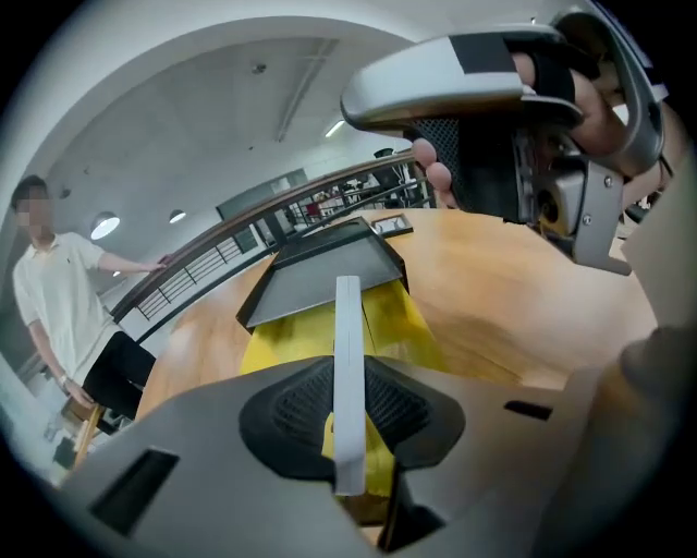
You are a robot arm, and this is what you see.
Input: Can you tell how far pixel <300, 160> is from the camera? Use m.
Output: 5.923
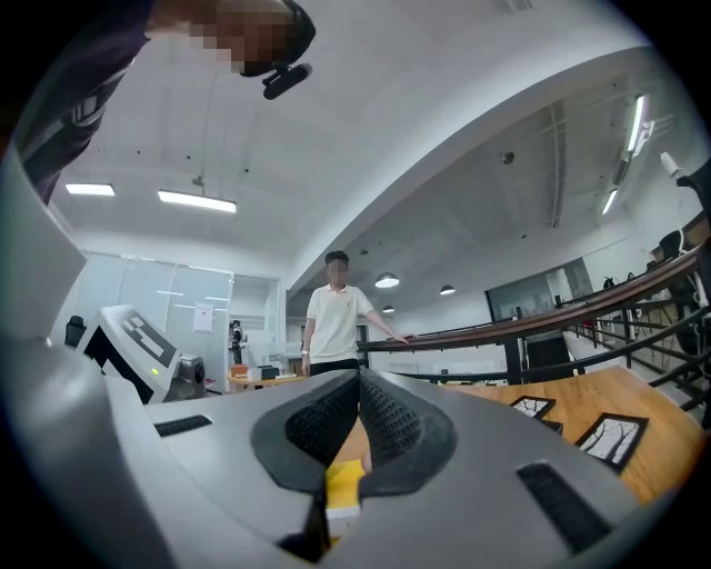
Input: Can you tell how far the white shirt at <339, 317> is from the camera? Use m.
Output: 1.325
